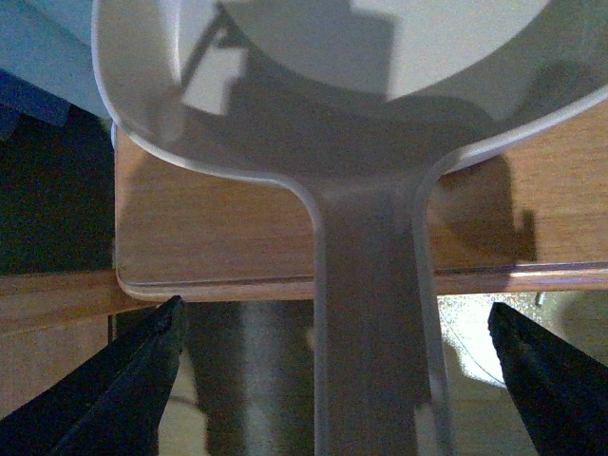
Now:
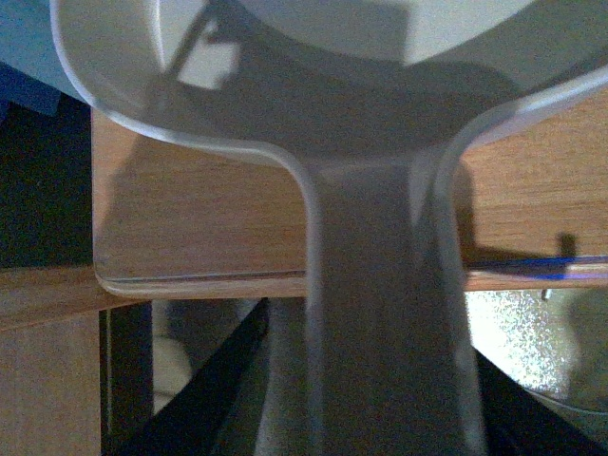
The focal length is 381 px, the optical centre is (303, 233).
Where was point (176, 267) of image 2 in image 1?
[191, 273]
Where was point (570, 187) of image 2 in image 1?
[534, 204]
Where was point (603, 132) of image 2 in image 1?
[562, 157]
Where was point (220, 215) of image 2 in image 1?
[231, 226]
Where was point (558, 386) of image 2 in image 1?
hidden
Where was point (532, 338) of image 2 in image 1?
hidden
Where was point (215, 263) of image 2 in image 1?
[225, 269]
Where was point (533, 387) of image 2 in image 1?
hidden
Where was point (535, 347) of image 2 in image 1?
hidden
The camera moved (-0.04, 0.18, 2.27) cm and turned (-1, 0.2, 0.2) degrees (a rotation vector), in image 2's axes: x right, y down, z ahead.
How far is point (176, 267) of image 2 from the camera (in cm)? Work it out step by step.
Same point in image 1: (191, 273)
Lens distortion: small
Without the rotation = (191, 273) rotated by (1, -0.2, -0.2) degrees = (190, 267)
Shift in x = 190 - 176 = 14 px
Pixels from centre = 190 - 303 = -113 px
Depth = (focal length * move right - pixels from centre * move ahead) / shift = (381 * (-0.04) - (-113) * 2.27) / 14 = (-15.24 - (-256.51)) / 14 = 241.27 / 14 = 17.2 cm
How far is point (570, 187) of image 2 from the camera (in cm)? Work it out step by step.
Same point in image 1: (534, 204)
Lens distortion: small
Without the rotation = (534, 204) rotated by (1, -0.2, -0.2) degrees = (532, 197)
Shift in x = 532 - 570 = -38 px
Pixels from centre = 532 - 303 = 229 px
Depth = (focal length * move right - pixels from centre * move ahead) / shift = (381 * (-0.04) - 229 * 2.27) / (-38) = (-15.24 - 519.83) / (-38) = -535.07 / (-38) = 14.1 cm
